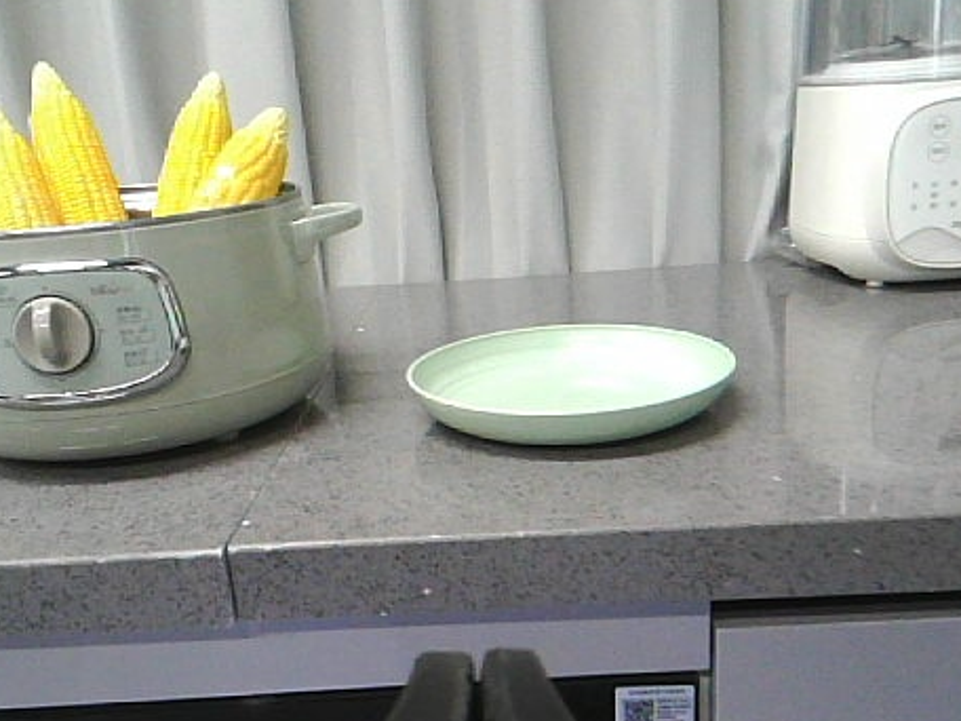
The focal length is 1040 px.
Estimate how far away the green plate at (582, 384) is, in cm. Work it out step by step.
True span ≈ 18.8 cm
Edge pixels: (409, 384), (728, 384)
Span in the image = 728 − 409 = 319 px
Distance = focal length × true span / span in the image = 1040 × 18.8 / 319 = 61.3 cm
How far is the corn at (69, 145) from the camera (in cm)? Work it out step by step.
True span ≈ 4.3 cm
Edge pixels: (38, 158), (98, 134)
Span in the image = √((98 − 38)² + (158 − 134)²) = 65 px
Distance = focal length × true span / span in the image = 1040 × 4.3 / 65 = 68.8 cm
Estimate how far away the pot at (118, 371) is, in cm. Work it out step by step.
True span ≈ 12.3 cm
Edge pixels: (103, 224), (128, 455)
Span in the image = √((128 − 103)² + (455 − 224)²) = 232 px
Distance = focal length × true span / span in the image = 1040 × 12.3 / 232 = 55.1 cm
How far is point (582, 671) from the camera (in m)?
0.52
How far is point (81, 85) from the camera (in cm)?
102.9
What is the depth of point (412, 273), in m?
1.07
